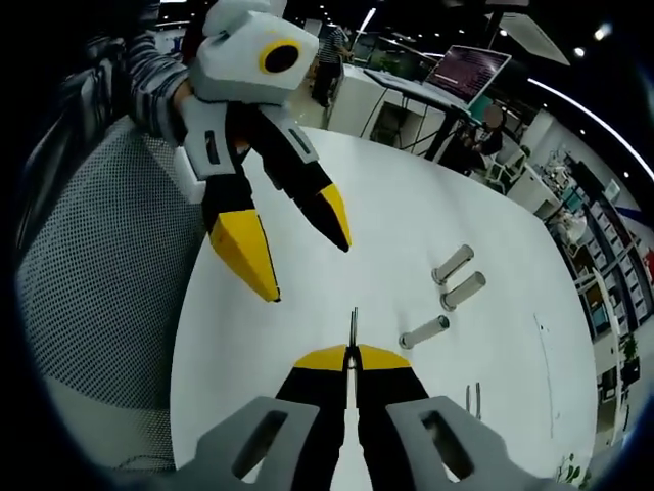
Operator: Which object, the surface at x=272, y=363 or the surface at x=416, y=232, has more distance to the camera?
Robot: the surface at x=416, y=232
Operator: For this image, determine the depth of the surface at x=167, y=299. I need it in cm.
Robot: ~16.9 centimetres
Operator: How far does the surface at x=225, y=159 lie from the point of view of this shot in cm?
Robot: ~9.0 centimetres
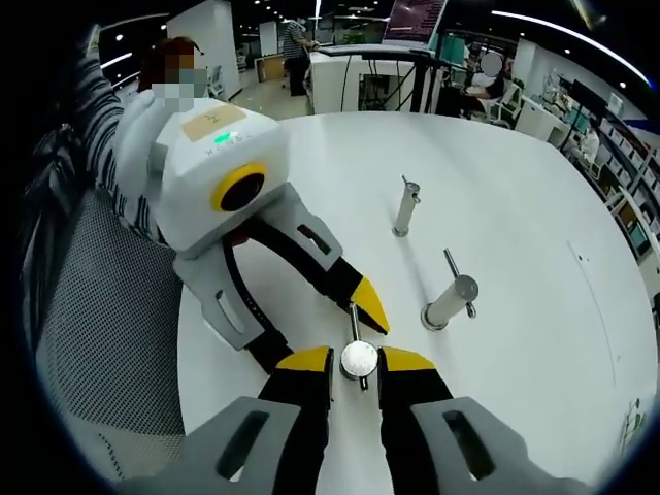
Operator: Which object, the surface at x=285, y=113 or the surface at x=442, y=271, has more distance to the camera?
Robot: the surface at x=285, y=113
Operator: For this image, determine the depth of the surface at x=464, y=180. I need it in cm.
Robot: ~29.1 centimetres
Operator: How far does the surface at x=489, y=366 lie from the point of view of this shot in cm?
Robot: ~14.5 centimetres
